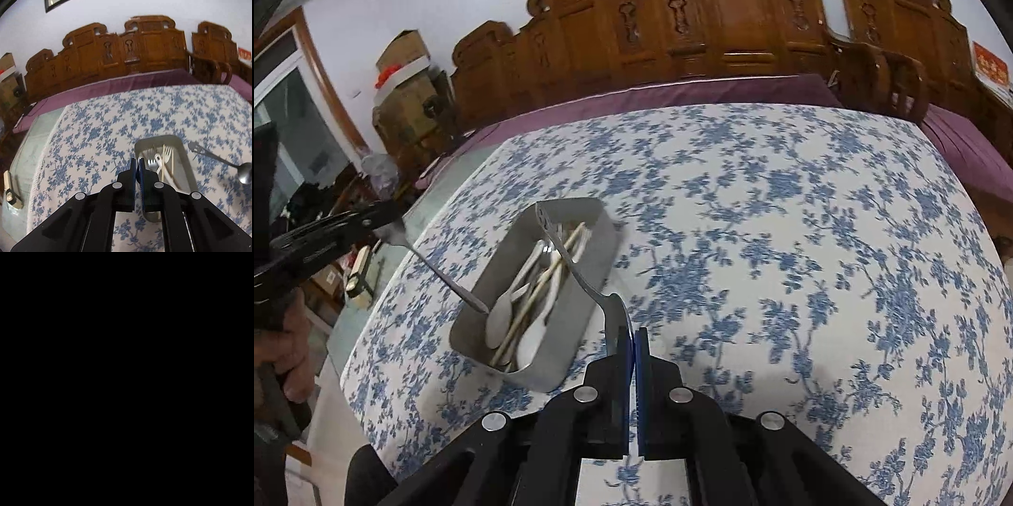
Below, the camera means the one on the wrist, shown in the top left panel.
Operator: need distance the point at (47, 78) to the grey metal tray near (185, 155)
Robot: Approximately 1622 mm
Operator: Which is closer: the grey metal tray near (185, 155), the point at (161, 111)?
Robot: The grey metal tray near (185, 155)
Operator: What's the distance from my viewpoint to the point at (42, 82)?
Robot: Approximately 1214 mm
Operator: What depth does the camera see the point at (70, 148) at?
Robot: Approximately 408 mm
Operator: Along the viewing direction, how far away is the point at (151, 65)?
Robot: Approximately 1094 mm
